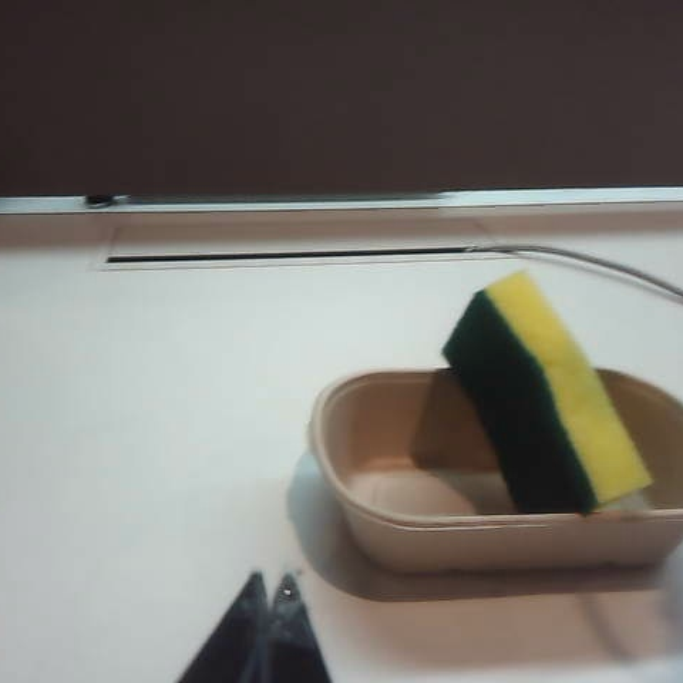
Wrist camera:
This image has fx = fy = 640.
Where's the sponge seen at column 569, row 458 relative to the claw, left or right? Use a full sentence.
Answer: Relative to the gripper, the sponge is on the right.
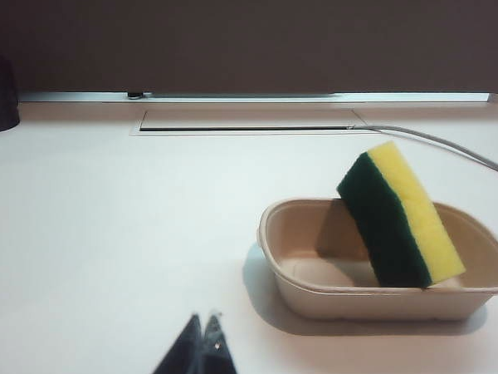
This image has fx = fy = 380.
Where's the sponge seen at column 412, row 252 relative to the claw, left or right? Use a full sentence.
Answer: Relative to the gripper, the sponge is on the right.
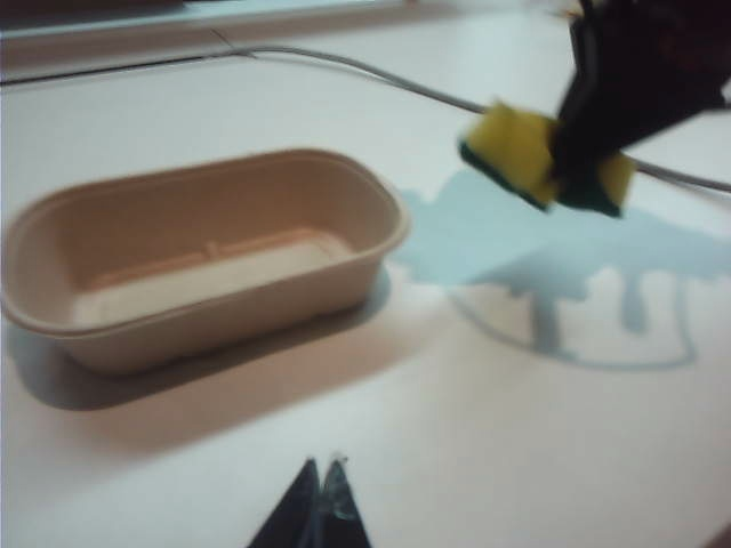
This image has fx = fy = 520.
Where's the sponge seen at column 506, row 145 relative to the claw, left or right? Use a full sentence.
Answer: Relative to the gripper, the sponge is on the right.
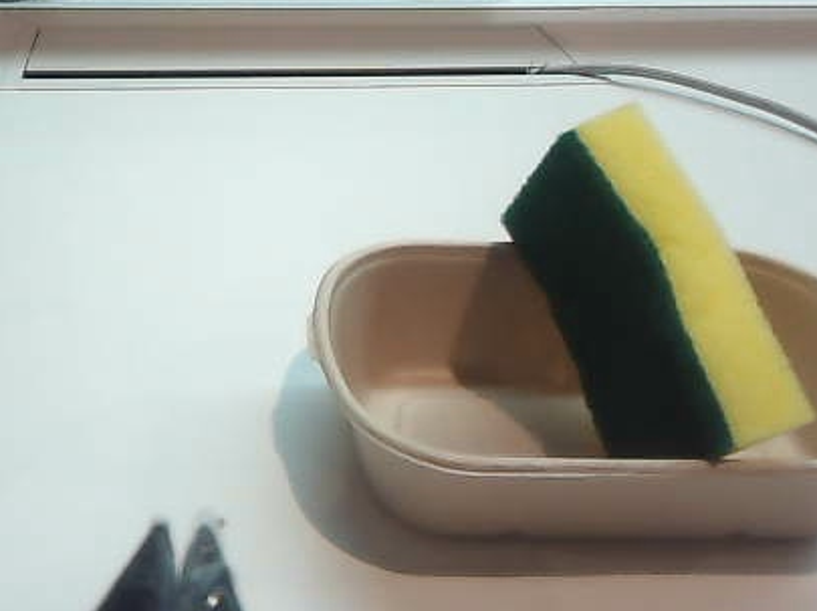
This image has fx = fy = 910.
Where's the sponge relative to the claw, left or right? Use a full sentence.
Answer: Relative to the gripper, the sponge is on the right.
